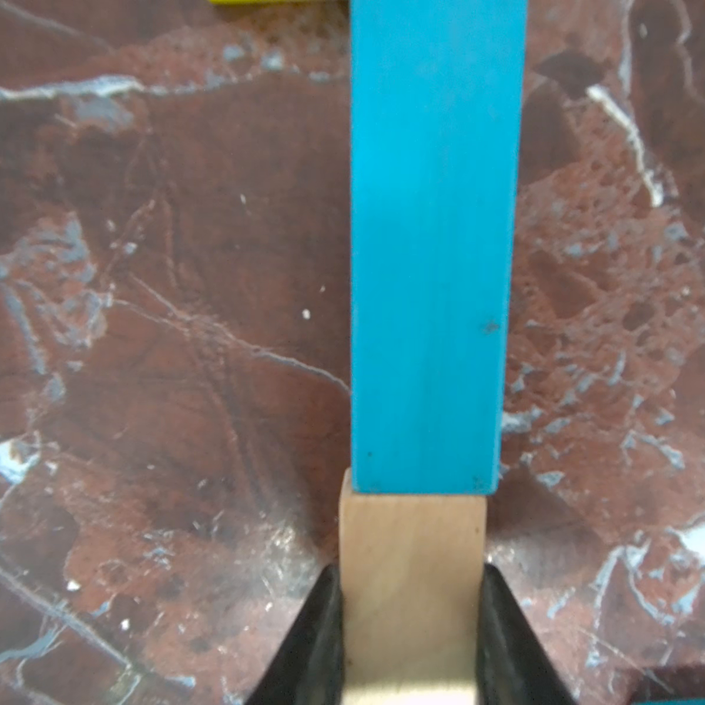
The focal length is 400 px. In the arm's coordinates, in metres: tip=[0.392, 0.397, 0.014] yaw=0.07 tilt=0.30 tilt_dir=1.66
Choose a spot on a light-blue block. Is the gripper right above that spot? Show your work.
Light-blue block: pixel (437, 52)
Where the gripper would land: (411, 578)
Offset right in the picture ≈ 0.004 m
Offset up in the picture ≈ 0.100 m
Picture right, in the arm's axes = (cos(yaw), sin(yaw)) = (cos(0.07), sin(0.07)) = (0.998, 0.070)
Picture up, in the arm's axes = (-sin(yaw), cos(yaw)) = (-0.070, 0.998)
Move = offset right × picture right + offset up × picture up = 0.004 × (0.998, 0.070) + 0.100 × (-0.070, 0.998) = (-0.003, 0.100) m
New position = tip + move = (0.392, 0.397) + (-0.003, 0.100) = (0.389, 0.497) m
Distance to move = √((-0.003)² + 0.100²) = 0.100 m
Lined up (within 0.02 m)? 0.100 ≥ 0.02, so no
